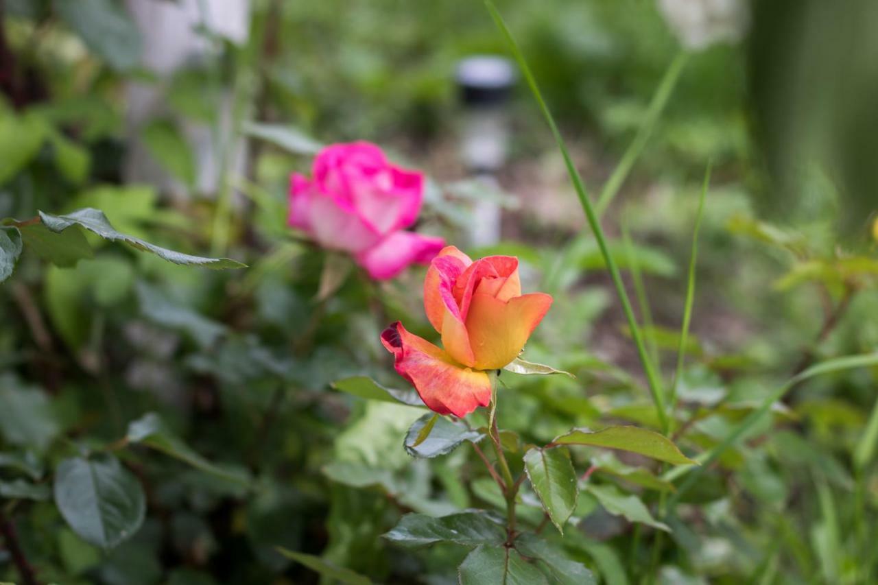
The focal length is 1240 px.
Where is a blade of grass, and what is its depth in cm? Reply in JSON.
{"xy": [689, 294], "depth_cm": 54.9}
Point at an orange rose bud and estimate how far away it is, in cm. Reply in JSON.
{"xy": [466, 330], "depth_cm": 44.6}
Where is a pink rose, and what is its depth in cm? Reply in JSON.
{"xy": [363, 208], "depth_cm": 61.3}
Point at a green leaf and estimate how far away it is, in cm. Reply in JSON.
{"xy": [113, 235], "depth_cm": 45.4}
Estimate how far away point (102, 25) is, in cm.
78.8
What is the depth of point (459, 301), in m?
0.454
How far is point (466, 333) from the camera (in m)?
0.446
